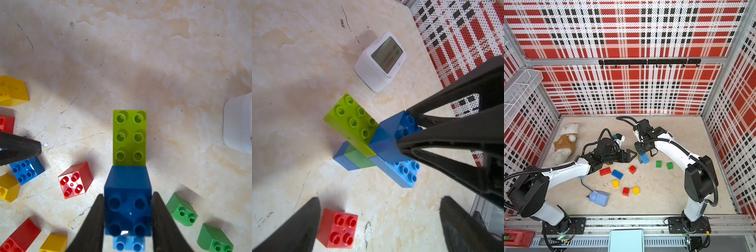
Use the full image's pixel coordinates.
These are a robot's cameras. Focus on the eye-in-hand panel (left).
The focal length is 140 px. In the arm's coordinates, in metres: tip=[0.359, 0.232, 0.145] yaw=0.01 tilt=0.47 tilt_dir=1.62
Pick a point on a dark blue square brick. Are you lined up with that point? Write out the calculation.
Dark blue square brick: pixel (128, 200)
Where the gripper would land: (124, 204)
Offset right in the picture ≈ 0.002 m
Offset up in the picture ≈ 0.005 m
Picture right, in the arm's axes = (cos(yaw), sin(yaw)) = (cos(0.01), sin(0.01)) = (1.000, 0.010)
Picture up, in the arm's axes = (-sin(yaw), cos(yaw)) = (-0.010, 1.000)
Move = offset right · picture right + offset up · picture up = 0.002 · (1.000, 0.010) + 0.005 · (-0.010, 1.000) = (0.002, 0.005) m
Target = tip + move = (0.359, 0.232) + (0.002, 0.005) = (0.361, 0.237) m
Length of the move = √(0.002² + 0.005²) = 0.005 m
Lined up (within 0.02 m)? 0.005 < 0.02, so yes
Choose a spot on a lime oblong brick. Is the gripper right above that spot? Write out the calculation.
Lime oblong brick: pixel (129, 137)
Where the gripper would land: (124, 204)
Offset right in the picture ≈ 0.003 m
Offset up in the picture ≈ 0.039 m
Picture right, in the arm's axes = (cos(yaw), sin(yaw)) = (cos(0.01), sin(0.01)) = (1.000, 0.010)
Picture up, in the arm's axes = (-sin(yaw), cos(yaw)) = (-0.010, 1.000)
Move = offset right · picture right + offset up · picture up = 0.003 · (1.000, 0.010) + 0.039 · (-0.010, 1.000) = (0.003, 0.039) m
Target = tip + move = (0.359, 0.232) + (0.003, 0.039) = (0.362, 0.271) m
Length of the move = √(0.003² + 0.039²) = 0.039 m
Lined up (within 0.02 m)? 0.039 ≥ 0.02, so no
